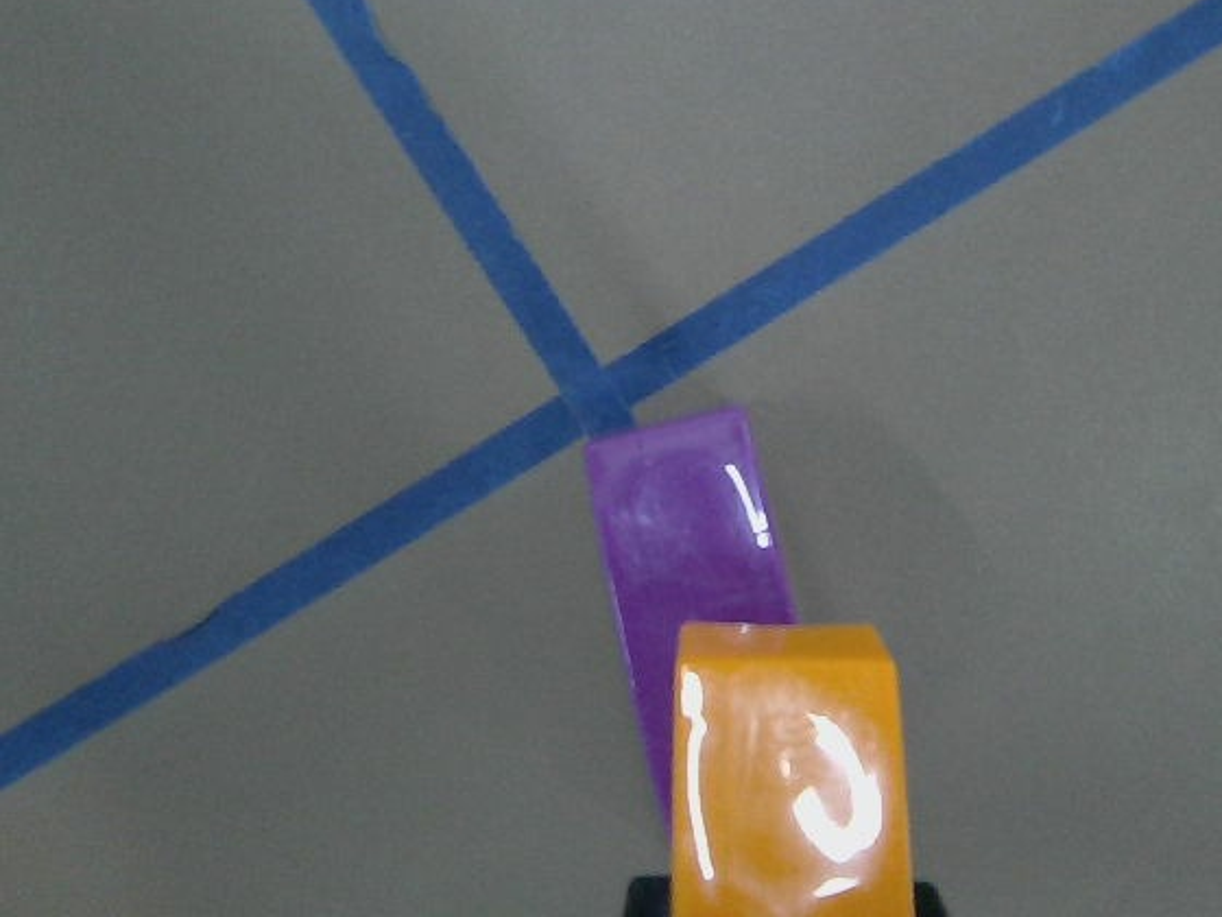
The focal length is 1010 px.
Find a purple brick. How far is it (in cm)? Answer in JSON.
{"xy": [681, 538], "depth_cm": 17.7}
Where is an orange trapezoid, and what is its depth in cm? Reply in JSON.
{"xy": [788, 776], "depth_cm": 13.3}
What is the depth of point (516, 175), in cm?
20.4
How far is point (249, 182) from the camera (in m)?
0.20
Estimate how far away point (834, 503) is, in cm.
20.6
